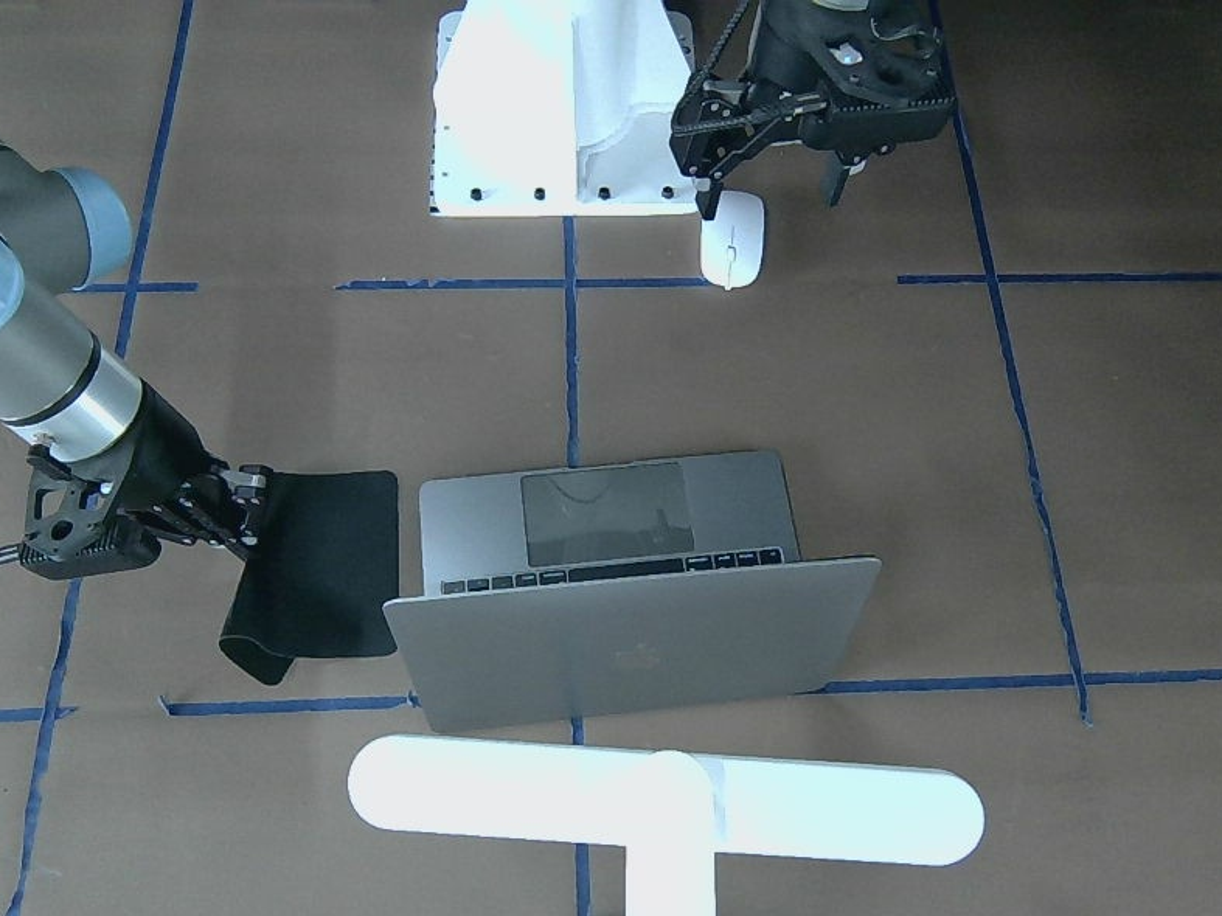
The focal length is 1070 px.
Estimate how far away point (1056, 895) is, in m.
0.786
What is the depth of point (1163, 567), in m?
0.904
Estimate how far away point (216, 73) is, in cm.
108.0
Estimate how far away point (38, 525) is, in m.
0.657
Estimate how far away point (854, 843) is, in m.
0.462
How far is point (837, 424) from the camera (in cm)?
95.5
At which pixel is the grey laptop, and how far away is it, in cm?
(618, 593), 65.3 cm
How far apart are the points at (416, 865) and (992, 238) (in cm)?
78.5
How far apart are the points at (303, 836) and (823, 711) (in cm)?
40.2
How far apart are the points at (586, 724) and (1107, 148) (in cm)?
80.5
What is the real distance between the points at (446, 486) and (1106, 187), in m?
0.723
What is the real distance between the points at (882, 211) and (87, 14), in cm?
84.8
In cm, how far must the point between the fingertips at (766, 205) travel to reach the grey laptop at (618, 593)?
29.6
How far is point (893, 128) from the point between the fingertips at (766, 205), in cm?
17.2
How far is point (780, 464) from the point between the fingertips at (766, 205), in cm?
24.9
